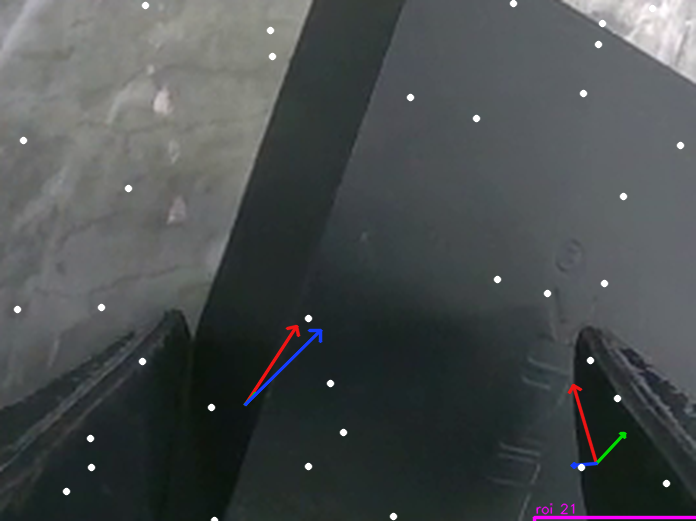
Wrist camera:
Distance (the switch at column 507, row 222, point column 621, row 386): 4 centimetres.
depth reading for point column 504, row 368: 15 centimetres.
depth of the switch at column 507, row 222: 15 centimetres.
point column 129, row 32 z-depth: 14 centimetres.
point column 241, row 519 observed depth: 14 centimetres.
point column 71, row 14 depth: 14 centimetres.
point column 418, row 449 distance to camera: 15 centimetres.
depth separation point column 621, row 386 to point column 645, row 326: 5 centimetres.
